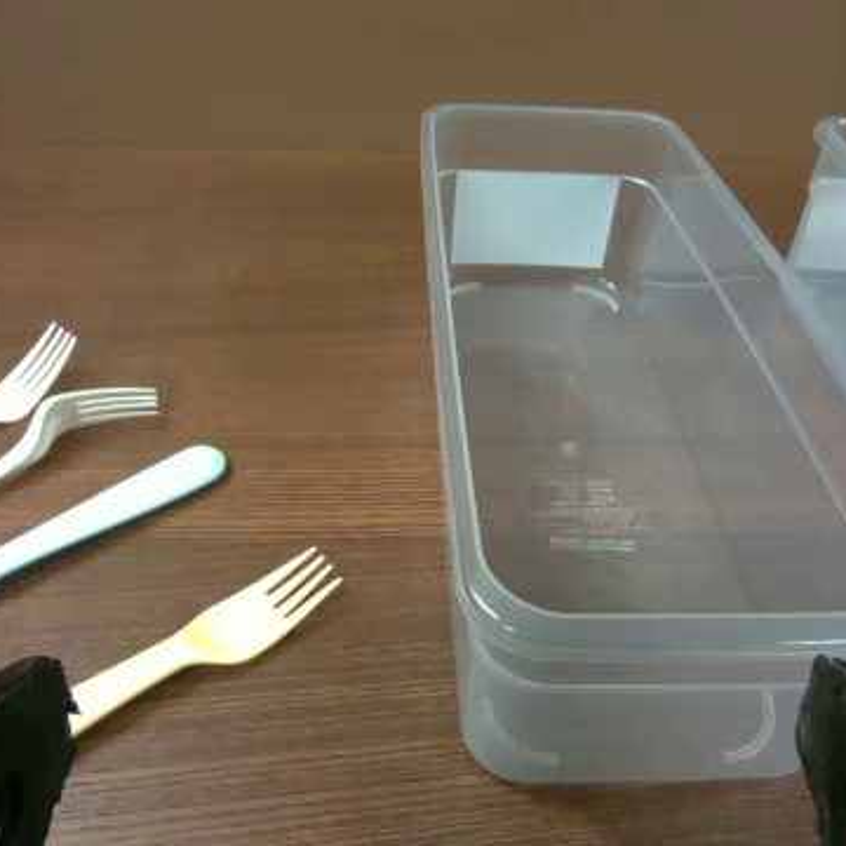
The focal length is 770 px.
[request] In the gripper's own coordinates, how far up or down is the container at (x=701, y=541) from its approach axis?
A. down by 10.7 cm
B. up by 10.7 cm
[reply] A. down by 10.7 cm
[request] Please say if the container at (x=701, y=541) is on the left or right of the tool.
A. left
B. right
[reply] B. right
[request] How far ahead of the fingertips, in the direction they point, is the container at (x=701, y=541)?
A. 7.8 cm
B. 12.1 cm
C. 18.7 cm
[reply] C. 18.7 cm
